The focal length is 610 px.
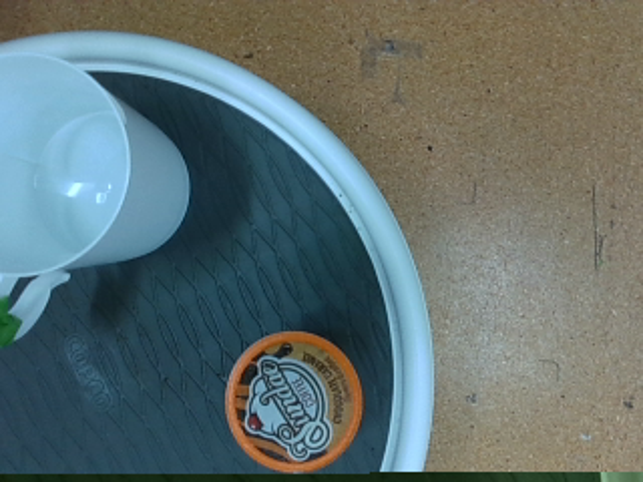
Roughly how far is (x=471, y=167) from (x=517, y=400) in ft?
0.554

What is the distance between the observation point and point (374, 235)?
10.38 inches

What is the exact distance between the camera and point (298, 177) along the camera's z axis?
272 millimetres

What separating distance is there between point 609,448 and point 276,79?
0.354 meters

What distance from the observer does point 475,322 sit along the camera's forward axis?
440 millimetres

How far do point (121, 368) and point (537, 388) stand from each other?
0.292m

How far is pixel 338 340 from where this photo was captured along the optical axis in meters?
0.269

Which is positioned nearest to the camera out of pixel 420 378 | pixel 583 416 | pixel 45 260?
pixel 45 260

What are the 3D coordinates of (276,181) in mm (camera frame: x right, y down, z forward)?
(-25, -26, 272)

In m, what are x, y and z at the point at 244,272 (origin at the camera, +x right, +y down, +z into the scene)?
(-0.039, 0.014, 0.273)

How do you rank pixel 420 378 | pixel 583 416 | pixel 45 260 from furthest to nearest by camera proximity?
pixel 583 416, pixel 420 378, pixel 45 260

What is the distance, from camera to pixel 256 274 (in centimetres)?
27.2

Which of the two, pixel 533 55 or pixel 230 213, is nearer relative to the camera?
pixel 230 213

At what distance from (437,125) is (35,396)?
31.2 centimetres

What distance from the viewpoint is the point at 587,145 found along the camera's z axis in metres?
0.445

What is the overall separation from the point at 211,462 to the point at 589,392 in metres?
0.285

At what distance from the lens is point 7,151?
0.242m

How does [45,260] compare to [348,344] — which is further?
[348,344]

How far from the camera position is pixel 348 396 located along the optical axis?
22.3cm

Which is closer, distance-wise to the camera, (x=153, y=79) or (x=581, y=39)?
(x=153, y=79)

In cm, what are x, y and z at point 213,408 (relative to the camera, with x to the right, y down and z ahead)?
(-5.2, 7.4, 27.2)

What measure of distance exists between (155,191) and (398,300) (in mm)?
108

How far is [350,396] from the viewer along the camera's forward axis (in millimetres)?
223
